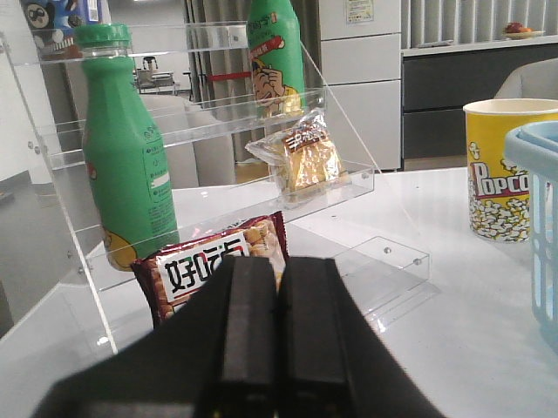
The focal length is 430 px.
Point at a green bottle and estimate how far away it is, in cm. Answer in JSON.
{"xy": [125, 165], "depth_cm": 35.0}
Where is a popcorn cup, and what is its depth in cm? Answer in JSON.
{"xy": [506, 171], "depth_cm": 54.4}
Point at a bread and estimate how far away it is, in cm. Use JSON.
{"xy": [304, 161], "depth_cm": 49.0}
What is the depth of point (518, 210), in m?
0.557
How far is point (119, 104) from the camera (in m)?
0.347
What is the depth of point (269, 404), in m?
0.071
